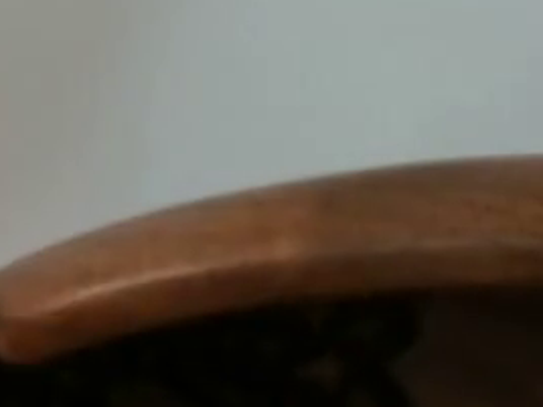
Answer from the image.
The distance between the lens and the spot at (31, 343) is 0.12 m.
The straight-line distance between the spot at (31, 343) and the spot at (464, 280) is 0.04 m.
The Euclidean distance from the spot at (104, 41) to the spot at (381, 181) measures 0.29 m.
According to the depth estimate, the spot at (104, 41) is 0.40 m from the camera.
